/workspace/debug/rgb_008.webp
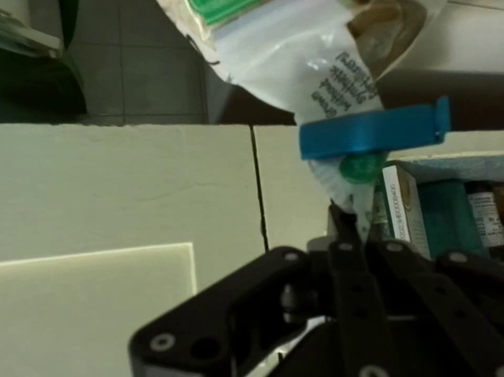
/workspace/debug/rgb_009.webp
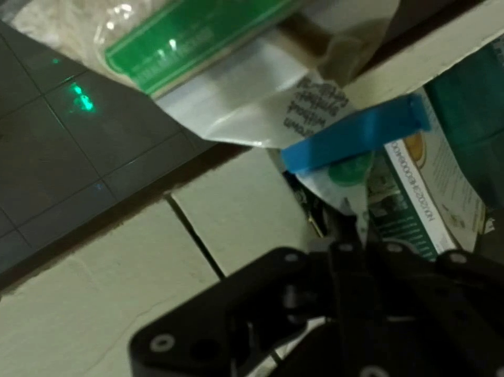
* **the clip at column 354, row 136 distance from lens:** 13.2 cm.
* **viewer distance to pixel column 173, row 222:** 16.8 cm.
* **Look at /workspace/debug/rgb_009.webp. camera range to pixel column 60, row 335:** 16.4 cm.
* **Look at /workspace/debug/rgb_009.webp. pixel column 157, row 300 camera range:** 16.9 cm.
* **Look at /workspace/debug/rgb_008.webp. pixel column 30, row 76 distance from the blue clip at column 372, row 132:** 33.5 cm.
